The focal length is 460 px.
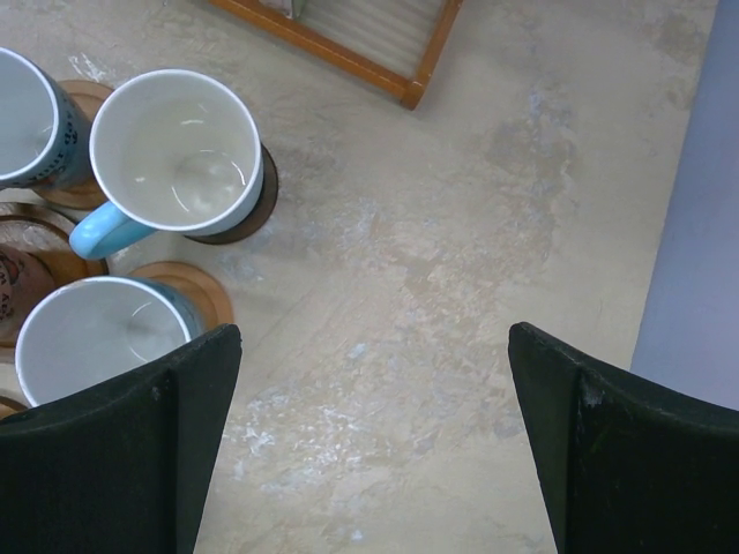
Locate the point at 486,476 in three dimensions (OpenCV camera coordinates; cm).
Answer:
(9.3, 16.4, 38.3)

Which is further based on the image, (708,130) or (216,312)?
(708,130)

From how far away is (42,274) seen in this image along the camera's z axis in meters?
0.290

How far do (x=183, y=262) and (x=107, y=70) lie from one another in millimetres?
147

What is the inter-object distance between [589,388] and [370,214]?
282 millimetres

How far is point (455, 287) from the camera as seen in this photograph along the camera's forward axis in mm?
375

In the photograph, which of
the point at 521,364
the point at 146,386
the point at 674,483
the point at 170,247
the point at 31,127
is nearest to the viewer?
the point at 674,483

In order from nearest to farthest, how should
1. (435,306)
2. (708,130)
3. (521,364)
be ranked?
(521,364)
(435,306)
(708,130)

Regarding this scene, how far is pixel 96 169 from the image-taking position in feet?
0.725

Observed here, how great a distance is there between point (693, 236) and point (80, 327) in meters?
0.481

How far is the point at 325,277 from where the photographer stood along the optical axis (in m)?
0.354

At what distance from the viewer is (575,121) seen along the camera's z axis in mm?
394

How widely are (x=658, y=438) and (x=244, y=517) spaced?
1.144 ft

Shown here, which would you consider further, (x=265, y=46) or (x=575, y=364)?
(x=265, y=46)

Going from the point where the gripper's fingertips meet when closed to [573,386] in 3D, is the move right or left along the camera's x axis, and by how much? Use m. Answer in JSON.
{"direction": "right", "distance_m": 0.045}

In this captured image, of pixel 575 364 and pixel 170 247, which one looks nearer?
pixel 575 364

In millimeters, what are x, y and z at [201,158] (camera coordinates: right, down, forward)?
(-125, -88, 321)

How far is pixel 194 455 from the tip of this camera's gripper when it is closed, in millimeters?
64

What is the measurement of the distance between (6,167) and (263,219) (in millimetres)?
161

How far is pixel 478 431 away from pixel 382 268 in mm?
160

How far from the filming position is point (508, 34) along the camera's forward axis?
380mm

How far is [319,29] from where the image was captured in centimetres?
34.8

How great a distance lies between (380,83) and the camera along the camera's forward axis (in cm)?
33.4

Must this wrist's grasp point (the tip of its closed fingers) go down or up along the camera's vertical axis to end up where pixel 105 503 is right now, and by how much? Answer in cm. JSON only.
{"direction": "down", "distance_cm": 2.2}

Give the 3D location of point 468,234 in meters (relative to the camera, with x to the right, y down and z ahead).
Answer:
(0.075, -0.040, 0.376)

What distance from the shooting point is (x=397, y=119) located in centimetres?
36.3

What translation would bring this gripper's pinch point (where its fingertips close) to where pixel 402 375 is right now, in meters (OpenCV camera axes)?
(0.021, 0.059, 0.218)
